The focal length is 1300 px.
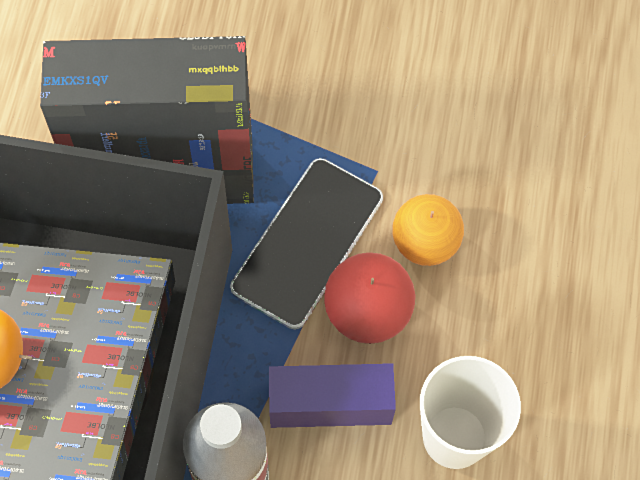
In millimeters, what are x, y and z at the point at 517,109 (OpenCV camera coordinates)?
(193, -127, 1273)

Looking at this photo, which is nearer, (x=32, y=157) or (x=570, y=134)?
(x=32, y=157)

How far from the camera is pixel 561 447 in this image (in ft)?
3.759

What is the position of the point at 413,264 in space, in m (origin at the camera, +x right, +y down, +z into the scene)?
(0.087, 0.023, 1.209)

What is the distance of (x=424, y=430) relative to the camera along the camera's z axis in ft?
3.511

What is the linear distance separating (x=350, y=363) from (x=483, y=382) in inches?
5.33

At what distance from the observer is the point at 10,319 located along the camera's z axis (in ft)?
3.326

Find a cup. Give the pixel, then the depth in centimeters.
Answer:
(467,410), 115.2 centimeters

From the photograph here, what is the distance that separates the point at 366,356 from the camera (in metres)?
1.174

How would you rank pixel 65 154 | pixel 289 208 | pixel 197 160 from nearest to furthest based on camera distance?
1. pixel 65 154
2. pixel 197 160
3. pixel 289 208

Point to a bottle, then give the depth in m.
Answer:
[226, 444], 0.952 m

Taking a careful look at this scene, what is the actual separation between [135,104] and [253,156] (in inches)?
8.83

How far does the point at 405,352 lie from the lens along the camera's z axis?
117.6 centimetres

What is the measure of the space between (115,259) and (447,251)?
0.294 m

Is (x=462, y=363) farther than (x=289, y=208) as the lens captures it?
No

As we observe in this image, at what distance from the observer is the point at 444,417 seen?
1150 millimetres

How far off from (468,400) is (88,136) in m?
0.396

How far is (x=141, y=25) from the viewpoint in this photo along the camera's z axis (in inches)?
51.26

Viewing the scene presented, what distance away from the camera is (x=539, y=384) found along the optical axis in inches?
45.95
